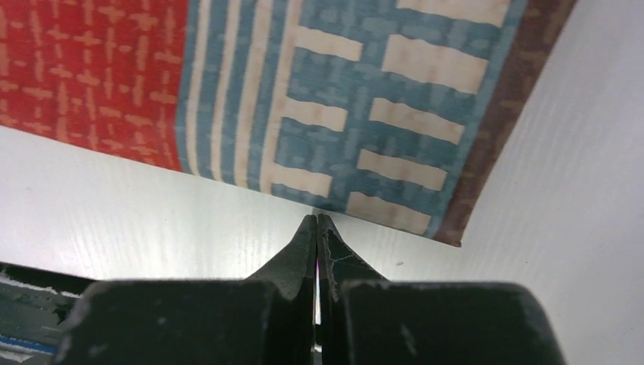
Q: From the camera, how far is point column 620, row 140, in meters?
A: 0.118 m
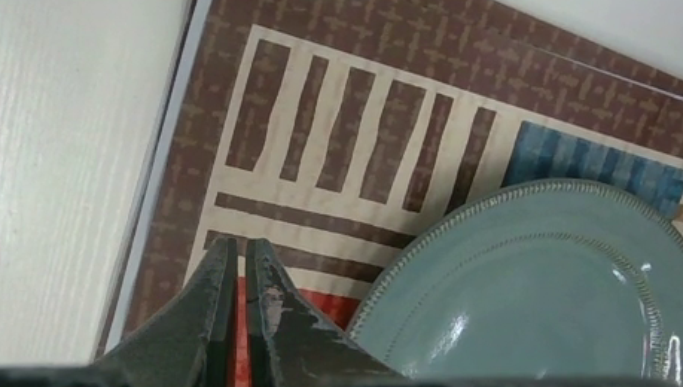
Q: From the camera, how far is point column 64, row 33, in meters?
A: 0.237 m
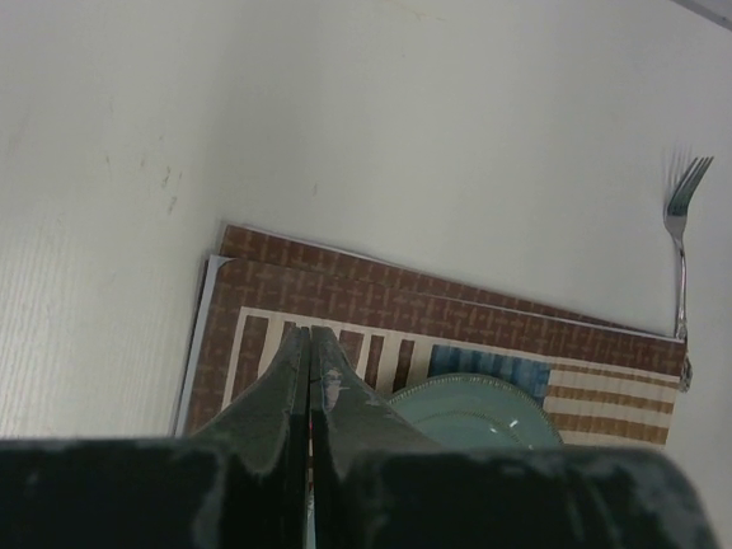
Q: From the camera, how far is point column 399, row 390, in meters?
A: 0.363 m
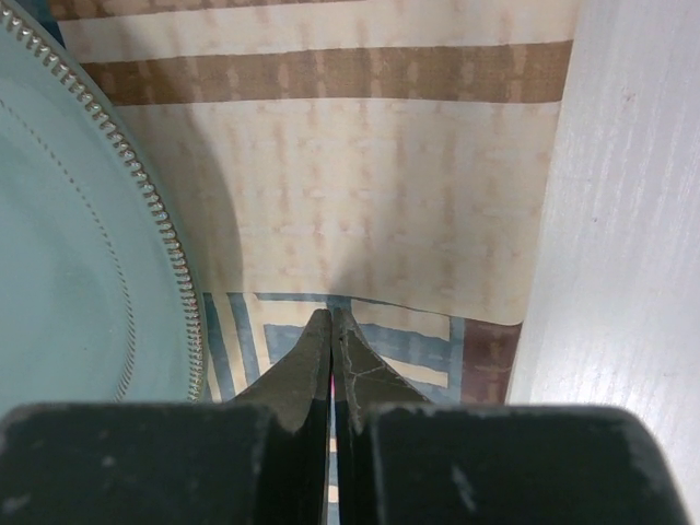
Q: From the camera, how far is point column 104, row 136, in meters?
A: 0.115 m
